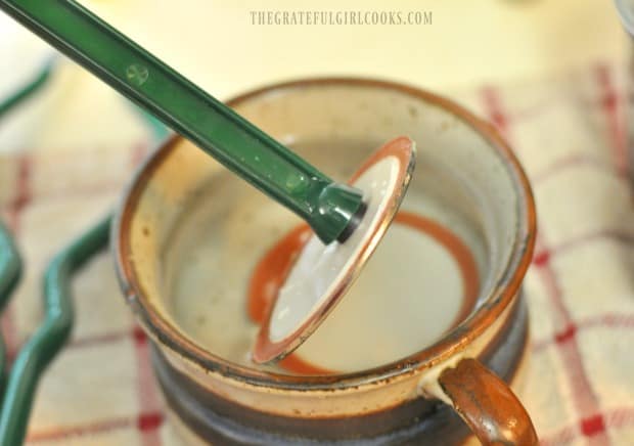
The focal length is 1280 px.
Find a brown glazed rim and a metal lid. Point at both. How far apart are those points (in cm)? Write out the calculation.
Brown glazed rim: at (354, 378), depth ≈ 30.7 cm
Metal lid: at (336, 258), depth ≈ 32.9 cm
Gap in the image plane ≈ 2.9 cm
Depth gap = 32.9 - 30.7 = 2.2 cm
Straight-line distance = √(gap in the image plane² + depth gap²) = √(2.9² + 2.2²) = 3.6 cm
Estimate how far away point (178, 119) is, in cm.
31.6
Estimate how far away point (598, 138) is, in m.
0.459
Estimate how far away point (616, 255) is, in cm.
41.1
